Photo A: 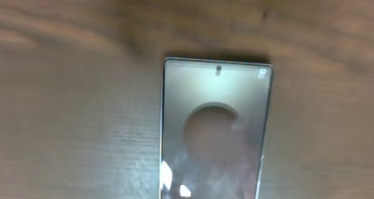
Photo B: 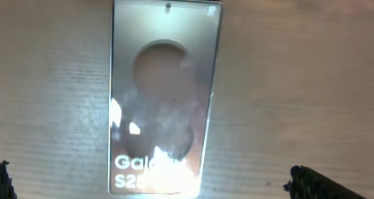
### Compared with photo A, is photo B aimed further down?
yes

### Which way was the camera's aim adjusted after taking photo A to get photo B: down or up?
down

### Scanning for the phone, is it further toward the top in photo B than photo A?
yes

